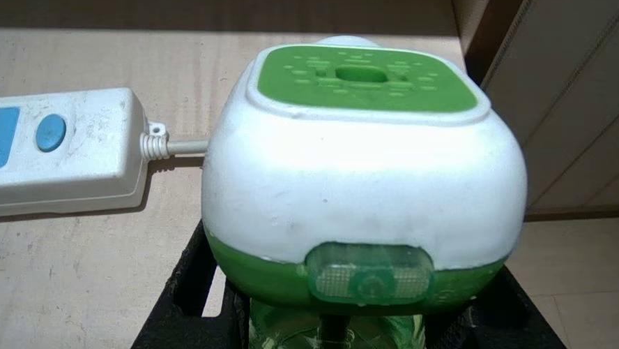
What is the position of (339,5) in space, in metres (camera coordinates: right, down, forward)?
(0.020, -0.111, 0.305)

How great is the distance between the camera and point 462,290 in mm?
69

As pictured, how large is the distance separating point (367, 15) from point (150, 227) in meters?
0.194

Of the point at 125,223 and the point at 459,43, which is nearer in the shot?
the point at 125,223

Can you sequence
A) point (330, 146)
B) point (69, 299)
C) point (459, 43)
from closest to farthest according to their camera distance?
point (330, 146) < point (69, 299) < point (459, 43)

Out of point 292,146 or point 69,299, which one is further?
point 69,299

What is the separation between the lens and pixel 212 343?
0.069m

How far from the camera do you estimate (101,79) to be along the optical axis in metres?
0.270

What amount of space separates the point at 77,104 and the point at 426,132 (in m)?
0.198

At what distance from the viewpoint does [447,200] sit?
0.063m

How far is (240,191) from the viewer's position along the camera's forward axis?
63 mm

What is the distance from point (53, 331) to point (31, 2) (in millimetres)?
232

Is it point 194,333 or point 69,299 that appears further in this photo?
point 69,299

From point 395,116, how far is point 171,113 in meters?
0.214

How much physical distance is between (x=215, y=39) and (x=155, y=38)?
0.038m

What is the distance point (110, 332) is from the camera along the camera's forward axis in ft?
0.594

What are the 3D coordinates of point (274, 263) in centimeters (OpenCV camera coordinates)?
(-0.5, 1.3, 6.4)

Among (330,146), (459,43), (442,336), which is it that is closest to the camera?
(330,146)

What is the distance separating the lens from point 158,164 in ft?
0.756

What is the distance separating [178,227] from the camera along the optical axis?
20.7 centimetres

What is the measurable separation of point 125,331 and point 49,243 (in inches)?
2.30

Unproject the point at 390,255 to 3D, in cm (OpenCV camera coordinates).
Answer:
(1.1, 1.1, 6.2)

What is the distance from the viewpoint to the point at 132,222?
211mm
